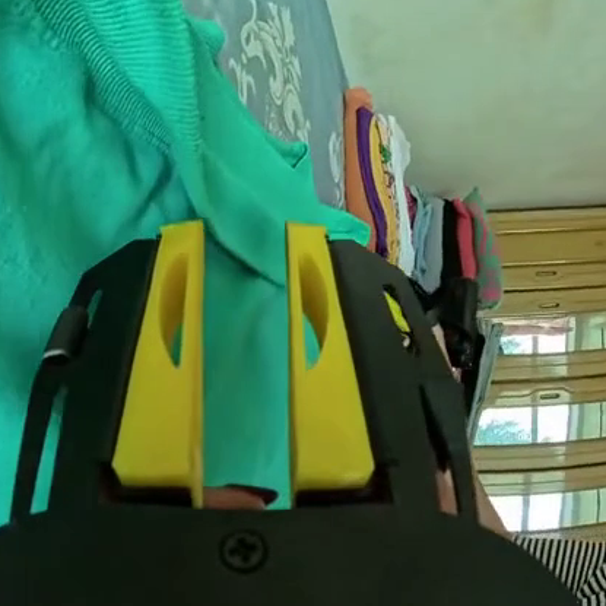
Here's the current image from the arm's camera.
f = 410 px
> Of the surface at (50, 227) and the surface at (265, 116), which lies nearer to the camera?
surface at (50, 227)
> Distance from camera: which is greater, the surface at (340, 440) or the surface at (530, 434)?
surface at (530, 434)
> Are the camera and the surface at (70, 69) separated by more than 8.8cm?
Yes
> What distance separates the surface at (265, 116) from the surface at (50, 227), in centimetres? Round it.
37
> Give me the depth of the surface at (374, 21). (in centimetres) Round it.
91
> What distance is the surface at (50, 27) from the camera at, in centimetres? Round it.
11
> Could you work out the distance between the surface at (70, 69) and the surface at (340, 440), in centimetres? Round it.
16
